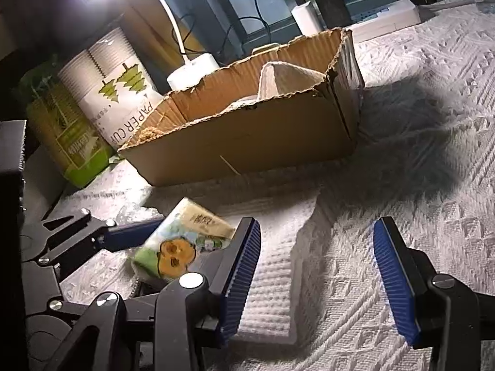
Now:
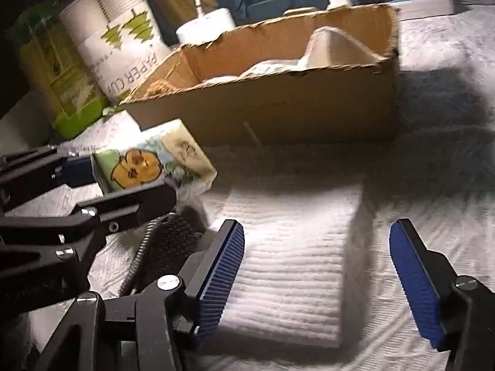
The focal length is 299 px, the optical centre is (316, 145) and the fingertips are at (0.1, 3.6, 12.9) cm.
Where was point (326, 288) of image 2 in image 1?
[279, 291]
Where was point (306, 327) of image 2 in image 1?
[264, 326]
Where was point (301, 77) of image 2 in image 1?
[254, 109]
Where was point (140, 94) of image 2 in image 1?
[135, 140]
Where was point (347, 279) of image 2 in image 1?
[304, 284]
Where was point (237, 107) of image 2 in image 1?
[210, 143]
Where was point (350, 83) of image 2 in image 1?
[297, 109]
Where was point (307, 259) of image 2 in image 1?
[265, 267]
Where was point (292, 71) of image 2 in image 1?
[247, 105]
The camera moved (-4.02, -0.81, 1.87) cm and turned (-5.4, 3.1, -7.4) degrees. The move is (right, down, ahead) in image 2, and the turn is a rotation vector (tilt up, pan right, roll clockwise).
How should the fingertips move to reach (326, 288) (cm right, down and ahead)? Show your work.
Same point in image 1: (279, 291)
Lens distortion: large, but it mostly cancels out here
Without the rotation = (279, 291) rotated by (5.4, -3.1, 7.4) degrees = (248, 252)
Parallax in x = 248 - 326 = -78 px
Pixels from centre = 248 - 316 = -68 px
Depth = (focal length × move right - pixels from centre × move ahead) / parallax = (299 × (-4.02) - (-68) × 1.87) / (-78) = (-1201.98 - (-127.16)) / (-78) = -1074.82 / (-78) = 13.8 cm
Right of the camera ≈ 0.5 cm
Down from the camera ≈ 7.2 cm
Offset = (right, down, depth) - fingertips = (0.5, 7.2, 13.8) - (0.1, 3.6, 12.9) = (0.4, 3.6, 0.9) cm
Is that point where the fingertips would close? no
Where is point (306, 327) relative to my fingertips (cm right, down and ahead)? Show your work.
Same point in image 1: (264, 326)
Lens distortion: too large to triangulate
Depth ≈ 11.9 cm
Right of the camera ≈ -0.4 cm
Down from the camera ≈ 8.4 cm
Offset = (right, down, depth) - fingertips = (-0.4, 8.4, 11.9) - (0.1, 3.6, 12.9) = (-0.5, 4.8, -1.0) cm
Is that point where the fingertips would close? no
